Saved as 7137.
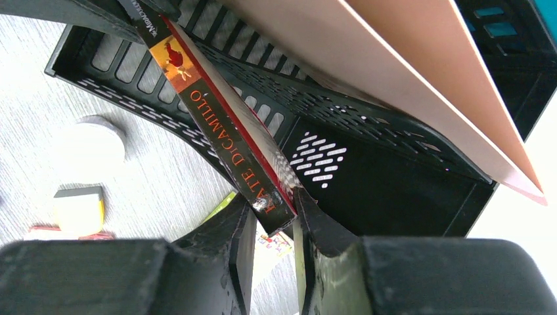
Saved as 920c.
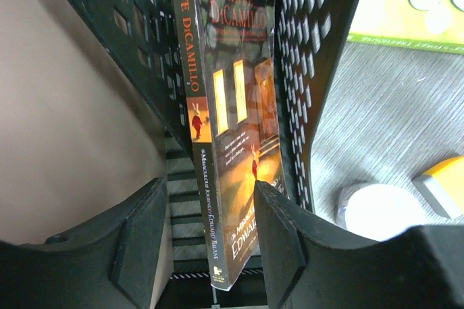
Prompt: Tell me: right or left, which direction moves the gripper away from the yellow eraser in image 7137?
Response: right

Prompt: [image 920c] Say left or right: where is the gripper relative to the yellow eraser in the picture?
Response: left

